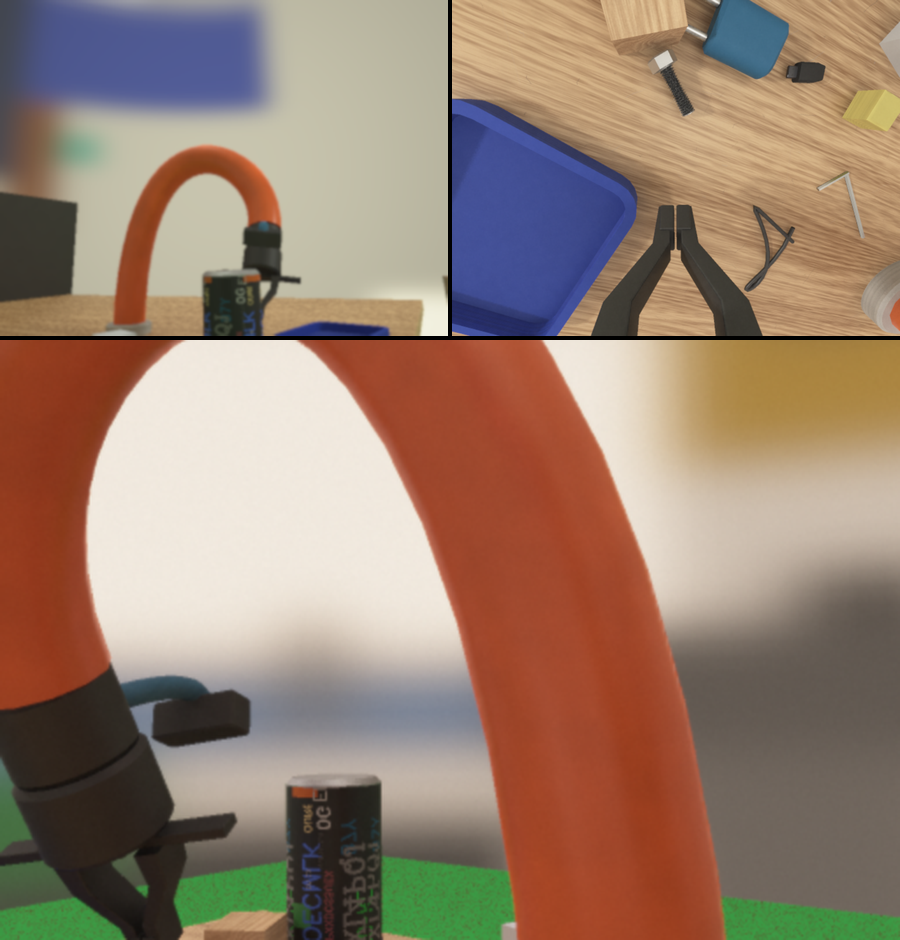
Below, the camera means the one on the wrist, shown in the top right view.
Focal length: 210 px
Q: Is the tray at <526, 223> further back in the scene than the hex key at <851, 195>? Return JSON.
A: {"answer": false}
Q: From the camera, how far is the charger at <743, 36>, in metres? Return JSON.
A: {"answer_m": 0.12}
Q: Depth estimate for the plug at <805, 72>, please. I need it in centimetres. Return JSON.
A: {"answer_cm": 14}
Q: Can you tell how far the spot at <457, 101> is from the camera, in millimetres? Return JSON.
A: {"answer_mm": 112}
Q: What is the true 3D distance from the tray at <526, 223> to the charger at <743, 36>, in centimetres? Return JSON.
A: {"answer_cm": 19}
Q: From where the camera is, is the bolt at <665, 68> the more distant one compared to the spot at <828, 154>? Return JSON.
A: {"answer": false}
